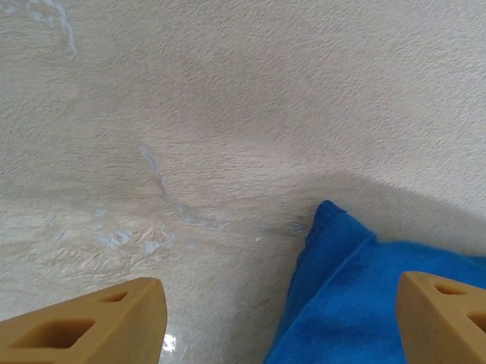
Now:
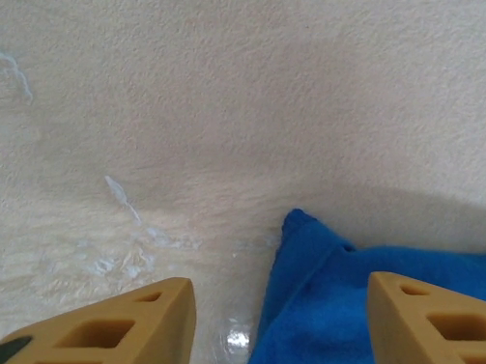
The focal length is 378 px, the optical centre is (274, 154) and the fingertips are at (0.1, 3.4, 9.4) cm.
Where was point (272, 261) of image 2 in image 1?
[298, 248]
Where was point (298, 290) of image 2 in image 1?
[328, 280]
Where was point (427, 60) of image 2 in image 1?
[456, 85]
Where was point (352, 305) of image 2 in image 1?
[371, 294]
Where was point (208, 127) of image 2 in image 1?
[256, 113]
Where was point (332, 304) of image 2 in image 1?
[354, 291]
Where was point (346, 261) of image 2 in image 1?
[371, 253]
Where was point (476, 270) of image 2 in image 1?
[479, 269]
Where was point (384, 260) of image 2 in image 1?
[404, 254]
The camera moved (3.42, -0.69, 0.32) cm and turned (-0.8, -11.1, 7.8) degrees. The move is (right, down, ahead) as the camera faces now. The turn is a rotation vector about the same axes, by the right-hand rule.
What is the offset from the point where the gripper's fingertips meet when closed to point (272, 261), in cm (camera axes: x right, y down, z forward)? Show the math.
In image 1: (298, 248)
Lens distortion: small
Corrected for the turn = (298, 248) rotated by (0.8, 11.1, -7.8) degrees = (386, 236)
Disparity in x = 386 - 272 = 114 px
Pixels from centre = 386 - 274 = 112 px
Depth = (focal length * move right - pixels from centre * move ahead) / disparity = (378 * 3.42 - 112 * 0.32) / 114 = (1292.76 - 35.84) / 114 = 1256.92 / 114 = 11.0 cm
Right of the camera = (x - centre x) * depth / focal length = (272 - 274) * 11.0 / 378 = -0.1 cm
Down from the camera = (y - centre y) * depth / focal length = (261 - 154) * 11.0 / 378 = 3.1 cm
From the fingertips = (right, down, depth) - fingertips = (-0.1, 3.1, 11.0) - (0.1, 3.4, 9.4) = (-0.2, -0.3, 1.6) cm
Between the fingers? no
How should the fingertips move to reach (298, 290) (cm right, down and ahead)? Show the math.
In image 1: (328, 280)
Lens distortion: small
Corrected for the turn = (328, 280) rotated by (0.8, 11.1, -7.8) degrees = (423, 267)
Disparity in x = 423 - 298 = 125 px
Pixels from centre = 423 - 274 = 149 px
Depth = (focal length * move right - pixels from centre * move ahead) / disparity = (378 * 3.42 - 149 * 0.32) / 125 = (1292.76 - 47.68) / 125 = 1245.08 / 125 = 10.0 cm
Right of the camera = (x - centre x) * depth / focal length = (298 - 274) * 10.0 / 378 = 0.6 cm
Down from the camera = (y - centre y) * depth / focal length = (290 - 154) * 10.0 / 378 = 3.6 cm
From the fingertips = (right, down, depth) - fingertips = (0.6, 3.6, 10.0) - (0.1, 3.4, 9.4) = (0.5, 0.2, 0.6) cm
Between the fingers? yes
